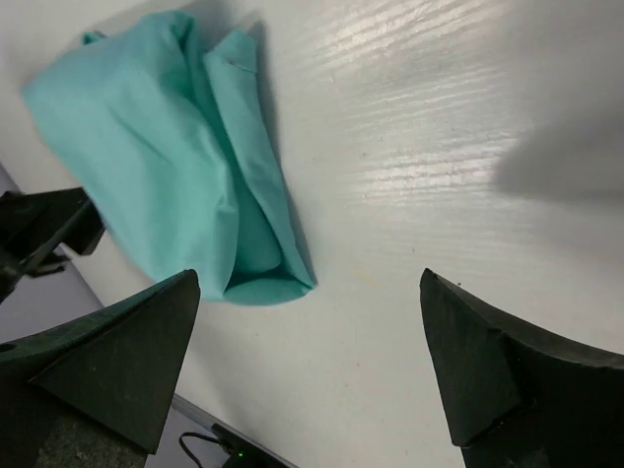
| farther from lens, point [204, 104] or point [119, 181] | point [119, 181] |
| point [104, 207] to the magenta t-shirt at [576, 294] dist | no magenta t-shirt visible |
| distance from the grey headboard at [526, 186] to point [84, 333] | not in frame |
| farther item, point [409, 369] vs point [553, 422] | point [409, 369] |
